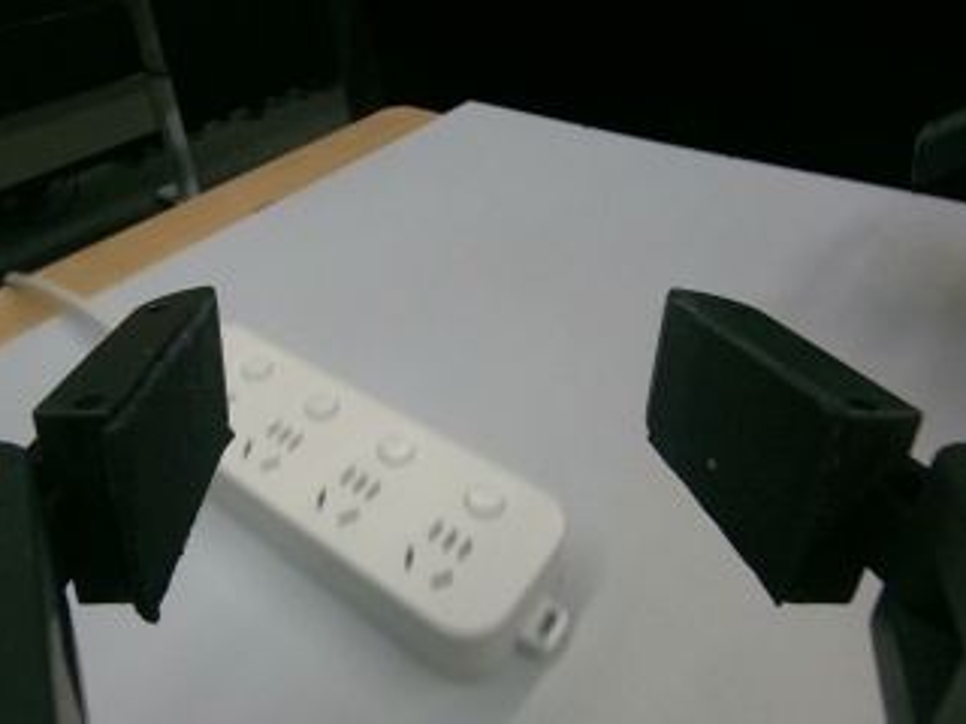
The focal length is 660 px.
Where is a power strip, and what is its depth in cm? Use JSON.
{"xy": [418, 526], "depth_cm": 23.6}
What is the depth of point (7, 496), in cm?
6.7
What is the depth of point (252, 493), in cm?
25.2
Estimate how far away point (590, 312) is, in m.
0.377
